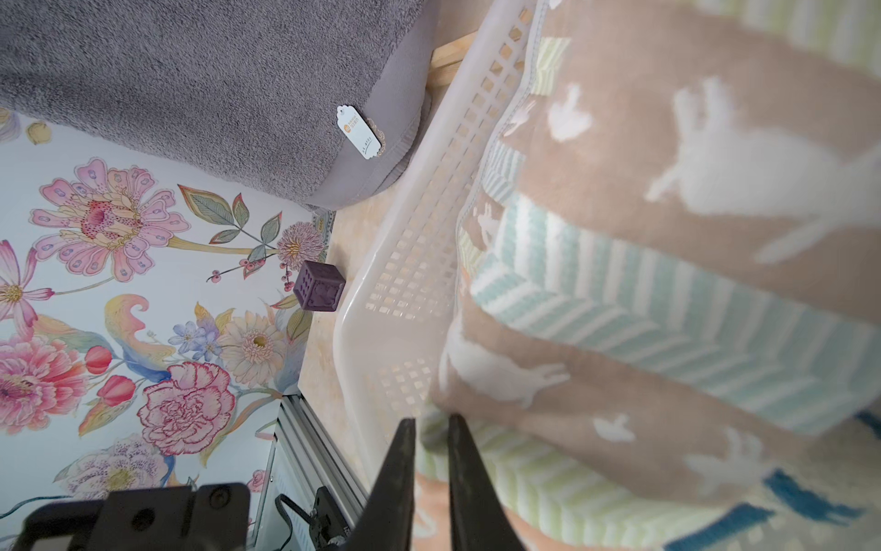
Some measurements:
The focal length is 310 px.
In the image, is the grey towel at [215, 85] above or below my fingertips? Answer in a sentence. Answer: In the image, the grey towel at [215, 85] is above the fingertips.
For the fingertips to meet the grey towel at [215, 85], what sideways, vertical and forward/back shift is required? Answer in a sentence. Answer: Along the gripper's own axes, the grey towel at [215, 85] is offset from the fingertips by 0.239 meters left, 0.101 meters up and 0.319 meters forward.
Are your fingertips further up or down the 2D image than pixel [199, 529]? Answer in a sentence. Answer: The fingertips are further up in the 2D image.
